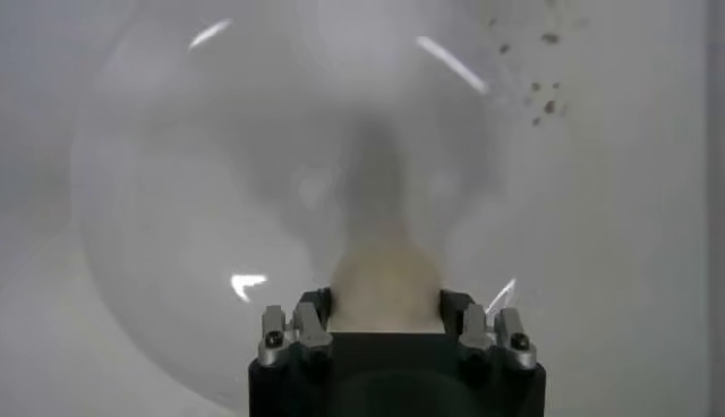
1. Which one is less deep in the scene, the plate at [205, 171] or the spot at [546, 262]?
the plate at [205, 171]
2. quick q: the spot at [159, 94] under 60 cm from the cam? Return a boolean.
true
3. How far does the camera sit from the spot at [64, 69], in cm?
~25.1 cm
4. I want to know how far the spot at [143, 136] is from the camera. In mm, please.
~247 mm
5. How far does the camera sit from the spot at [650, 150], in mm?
~320 mm
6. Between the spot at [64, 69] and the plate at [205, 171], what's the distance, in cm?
~11.6 cm
